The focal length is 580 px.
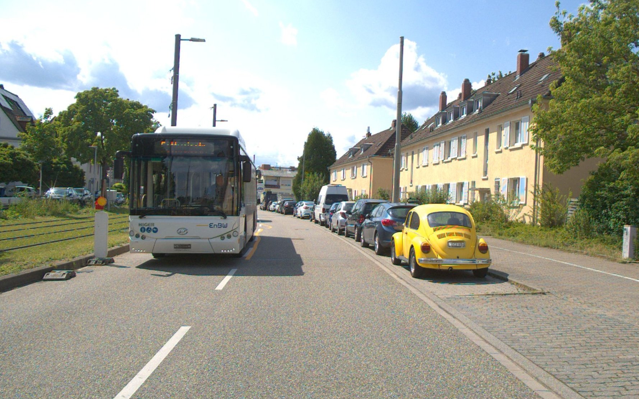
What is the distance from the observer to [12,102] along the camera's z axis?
238ft

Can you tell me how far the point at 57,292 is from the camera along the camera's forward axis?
988cm

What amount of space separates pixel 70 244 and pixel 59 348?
12.9 metres

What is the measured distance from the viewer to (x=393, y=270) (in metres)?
13.2

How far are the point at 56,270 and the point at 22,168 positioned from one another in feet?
157

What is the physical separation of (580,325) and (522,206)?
21865 millimetres

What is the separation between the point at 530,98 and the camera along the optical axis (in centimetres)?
2919

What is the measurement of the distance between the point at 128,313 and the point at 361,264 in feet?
23.9

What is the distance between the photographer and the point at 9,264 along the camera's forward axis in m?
12.3

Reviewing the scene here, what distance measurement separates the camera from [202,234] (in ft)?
45.2

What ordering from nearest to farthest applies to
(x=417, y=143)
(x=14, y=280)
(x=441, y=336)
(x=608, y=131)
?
(x=441, y=336) → (x=14, y=280) → (x=608, y=131) → (x=417, y=143)

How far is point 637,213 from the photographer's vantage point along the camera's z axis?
1886cm

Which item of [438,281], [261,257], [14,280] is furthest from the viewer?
[261,257]

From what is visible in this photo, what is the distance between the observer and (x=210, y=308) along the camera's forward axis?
331 inches

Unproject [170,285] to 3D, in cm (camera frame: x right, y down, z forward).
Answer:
(-276, 152, 1081)

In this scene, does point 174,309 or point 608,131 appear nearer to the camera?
point 174,309

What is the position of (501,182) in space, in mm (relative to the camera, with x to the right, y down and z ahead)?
(9995, -880, 31510)

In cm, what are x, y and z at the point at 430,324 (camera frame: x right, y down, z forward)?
(141, 153, 735)

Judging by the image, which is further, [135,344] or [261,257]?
[261,257]

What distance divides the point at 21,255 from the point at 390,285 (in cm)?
931

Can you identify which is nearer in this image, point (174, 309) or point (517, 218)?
point (174, 309)

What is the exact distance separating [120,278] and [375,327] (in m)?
6.43

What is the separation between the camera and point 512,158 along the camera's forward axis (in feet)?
99.5
